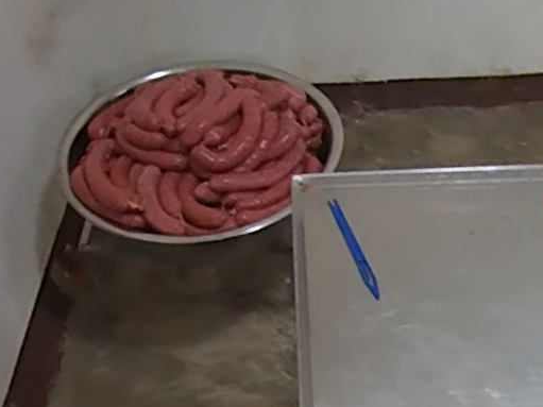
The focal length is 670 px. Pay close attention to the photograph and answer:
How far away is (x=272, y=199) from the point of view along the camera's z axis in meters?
1.449

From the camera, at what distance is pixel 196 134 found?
4.721ft

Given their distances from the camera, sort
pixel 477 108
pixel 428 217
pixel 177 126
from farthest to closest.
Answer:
pixel 477 108, pixel 177 126, pixel 428 217

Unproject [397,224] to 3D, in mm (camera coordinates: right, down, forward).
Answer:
(168, 28, 901)

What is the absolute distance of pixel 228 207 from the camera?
139.7 centimetres

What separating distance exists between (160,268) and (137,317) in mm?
138

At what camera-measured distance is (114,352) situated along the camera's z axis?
1663 mm

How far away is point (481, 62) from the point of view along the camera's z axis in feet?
7.878

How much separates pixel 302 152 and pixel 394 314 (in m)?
0.732

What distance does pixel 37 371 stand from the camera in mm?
1518

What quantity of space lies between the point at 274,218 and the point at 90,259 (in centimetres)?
60.7

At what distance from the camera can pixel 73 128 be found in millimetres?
1535

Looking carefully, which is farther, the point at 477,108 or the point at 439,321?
the point at 477,108

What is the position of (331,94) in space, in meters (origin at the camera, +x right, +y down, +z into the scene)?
(0.189, -0.349, 2.166)

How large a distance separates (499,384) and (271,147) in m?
0.824

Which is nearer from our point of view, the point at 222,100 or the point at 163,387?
the point at 222,100

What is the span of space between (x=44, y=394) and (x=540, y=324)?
3.716ft

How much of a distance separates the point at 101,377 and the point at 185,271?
0.336 m

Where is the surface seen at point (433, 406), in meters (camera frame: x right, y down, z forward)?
(0.176, 0.222, 0.739)

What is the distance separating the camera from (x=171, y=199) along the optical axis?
137.7cm

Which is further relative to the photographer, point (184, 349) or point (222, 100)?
point (184, 349)

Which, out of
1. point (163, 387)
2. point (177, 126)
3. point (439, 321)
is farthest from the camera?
point (163, 387)

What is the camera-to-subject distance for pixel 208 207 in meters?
1.391
